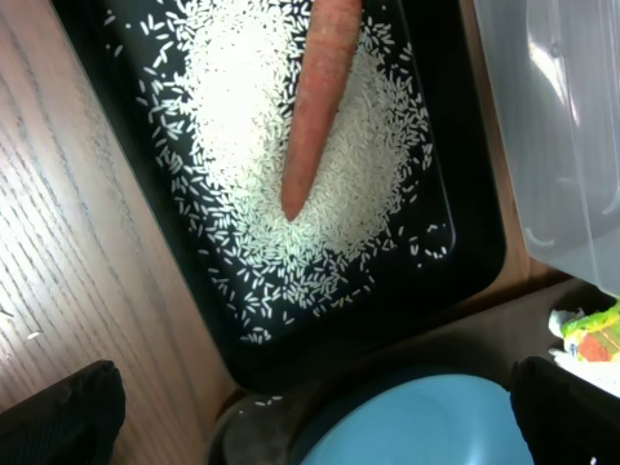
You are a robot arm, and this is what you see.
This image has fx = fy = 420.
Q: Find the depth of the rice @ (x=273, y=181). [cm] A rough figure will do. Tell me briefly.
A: The distance between the lens and the rice @ (x=273, y=181) is 25 cm.
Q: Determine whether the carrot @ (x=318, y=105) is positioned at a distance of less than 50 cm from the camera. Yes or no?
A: yes
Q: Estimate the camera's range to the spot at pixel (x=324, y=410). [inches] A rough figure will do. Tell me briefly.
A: The spot at pixel (x=324, y=410) has a depth from the camera of 12 in.
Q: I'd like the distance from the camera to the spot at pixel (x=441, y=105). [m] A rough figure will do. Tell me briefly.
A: Looking through the camera, the spot at pixel (x=441, y=105) is about 0.26 m away.
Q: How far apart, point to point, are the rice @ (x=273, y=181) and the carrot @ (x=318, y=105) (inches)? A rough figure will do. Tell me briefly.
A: The distance separating the rice @ (x=273, y=181) and the carrot @ (x=318, y=105) is roughly 2 in.
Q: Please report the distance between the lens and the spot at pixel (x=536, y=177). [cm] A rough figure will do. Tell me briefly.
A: The spot at pixel (x=536, y=177) appears at a camera distance of 28 cm.
